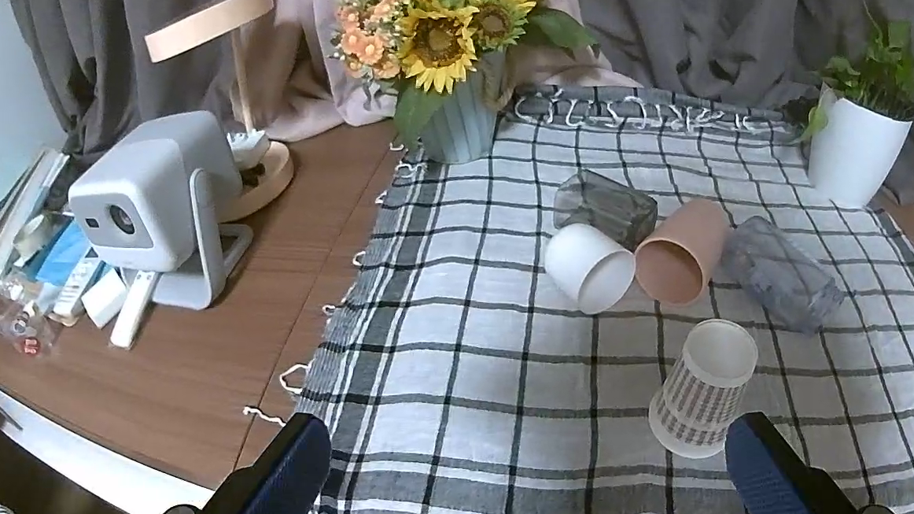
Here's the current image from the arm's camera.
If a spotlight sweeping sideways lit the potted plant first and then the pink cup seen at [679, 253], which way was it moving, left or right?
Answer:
left
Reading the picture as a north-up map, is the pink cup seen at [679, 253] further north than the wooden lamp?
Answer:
no
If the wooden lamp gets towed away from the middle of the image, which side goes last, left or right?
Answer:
right
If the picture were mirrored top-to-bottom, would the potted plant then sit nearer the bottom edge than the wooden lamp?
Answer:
no
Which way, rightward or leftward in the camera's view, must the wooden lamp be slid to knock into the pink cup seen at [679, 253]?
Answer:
rightward
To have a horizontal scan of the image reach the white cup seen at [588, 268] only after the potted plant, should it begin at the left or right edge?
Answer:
right
